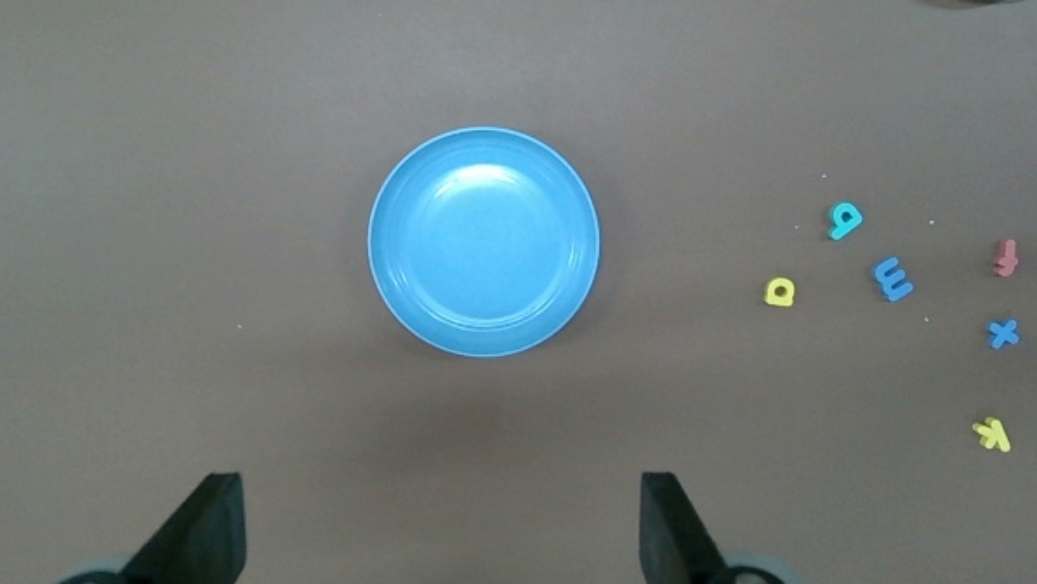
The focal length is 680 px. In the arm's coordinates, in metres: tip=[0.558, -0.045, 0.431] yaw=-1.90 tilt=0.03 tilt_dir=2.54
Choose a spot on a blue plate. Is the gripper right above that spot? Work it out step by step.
Blue plate: pixel (483, 225)
Where the gripper would land: (479, 248)
Error right in the image: about 0.005 m
Error up in the image: about 0.021 m
Image right, in the arm's axes = (cos(yaw), sin(yaw)) = (cos(-1.90), sin(-1.90)) = (-0.323, -0.946)
Image up, in the arm's axes = (-sin(yaw), cos(yaw)) = (0.946, -0.323)
Move = error right * image right + error up * image up = 0.005 * (-0.323, -0.946) + 0.021 * (0.946, -0.323) = (0.018, -0.012) m
Target = tip + move = (0.558, -0.045) + (0.018, -0.012) = (0.576, -0.057) m
Length of the move = sqrt(0.018^2 + (-0.012)^2) = 0.022 m
Lined up (within 0.02 m)? 0.022 >= 0.02, so no
